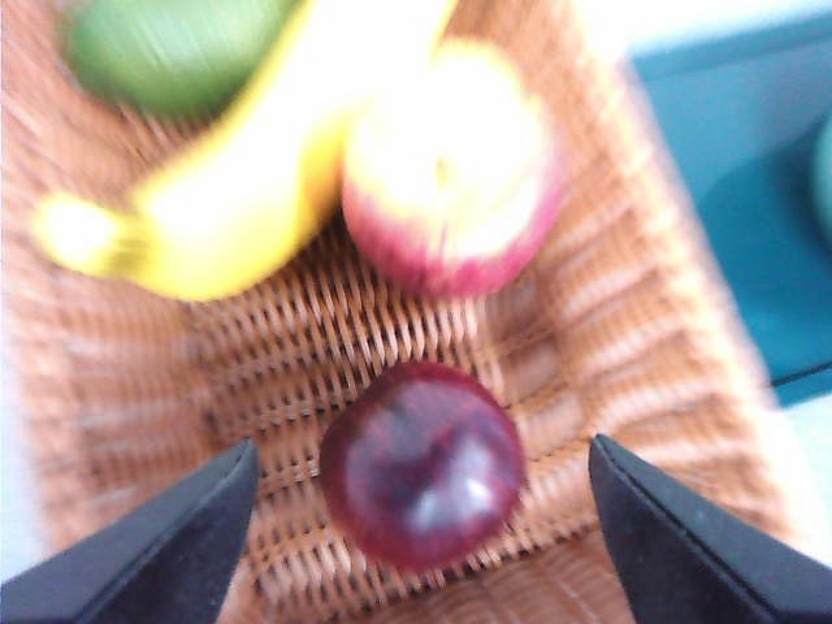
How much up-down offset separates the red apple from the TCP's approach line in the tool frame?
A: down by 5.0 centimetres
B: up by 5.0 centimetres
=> B: up by 5.0 centimetres
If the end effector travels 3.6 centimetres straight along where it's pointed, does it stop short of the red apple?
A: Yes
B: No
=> A: Yes
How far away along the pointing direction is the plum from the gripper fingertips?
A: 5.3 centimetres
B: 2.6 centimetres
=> B: 2.6 centimetres
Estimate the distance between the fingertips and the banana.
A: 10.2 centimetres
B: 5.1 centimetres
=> A: 10.2 centimetres
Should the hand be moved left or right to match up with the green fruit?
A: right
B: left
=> B: left
